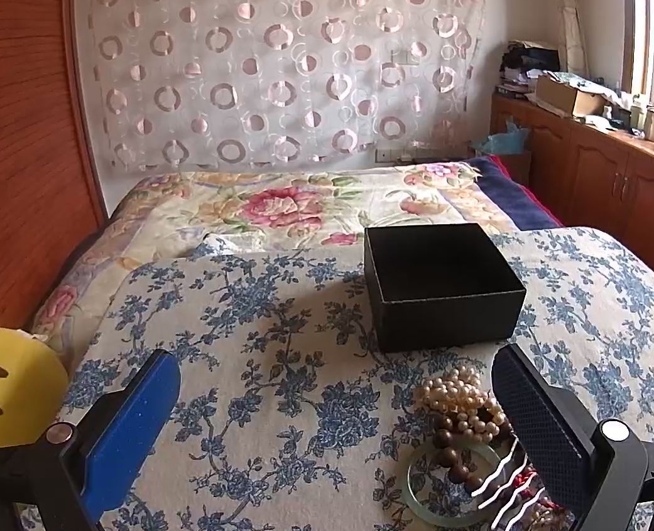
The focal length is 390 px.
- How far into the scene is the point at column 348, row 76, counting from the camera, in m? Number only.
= 1.96
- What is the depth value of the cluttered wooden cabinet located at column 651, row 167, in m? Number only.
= 1.04
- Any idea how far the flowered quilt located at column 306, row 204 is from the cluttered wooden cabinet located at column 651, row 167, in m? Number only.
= 1.33
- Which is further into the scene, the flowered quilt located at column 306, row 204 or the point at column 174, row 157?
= point at column 174, row 157
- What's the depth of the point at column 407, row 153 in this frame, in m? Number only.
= 2.21
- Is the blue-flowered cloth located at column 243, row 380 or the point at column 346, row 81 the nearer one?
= blue-flowered cloth located at column 243, row 380
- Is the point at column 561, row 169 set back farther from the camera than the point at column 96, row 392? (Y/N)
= Y
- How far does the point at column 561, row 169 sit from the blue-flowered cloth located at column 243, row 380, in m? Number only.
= 1.86
